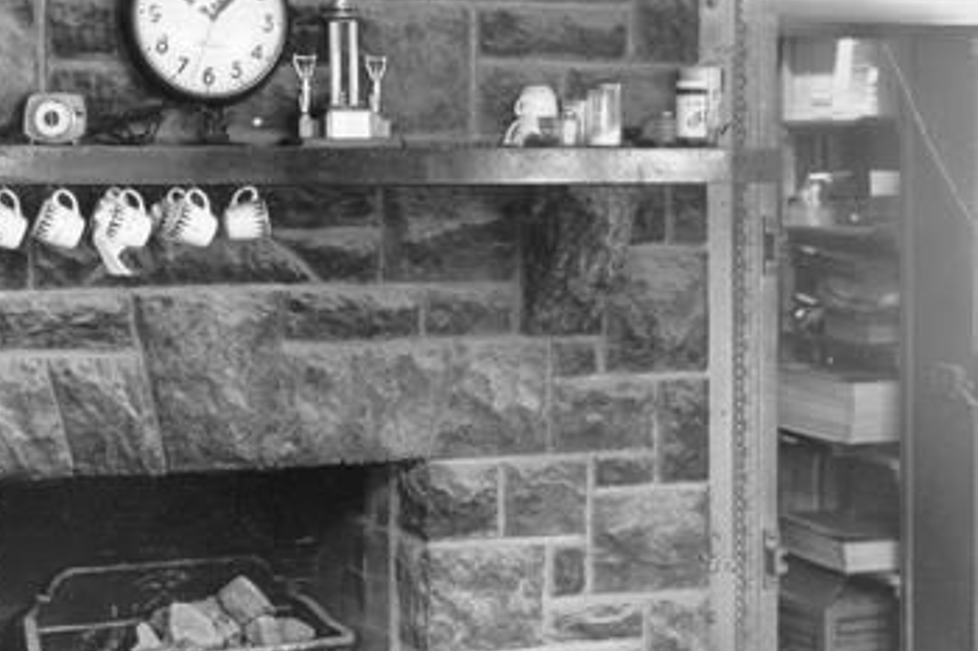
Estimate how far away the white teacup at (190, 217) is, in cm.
395.1
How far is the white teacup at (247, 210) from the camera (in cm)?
402.0
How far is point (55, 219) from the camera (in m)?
3.879
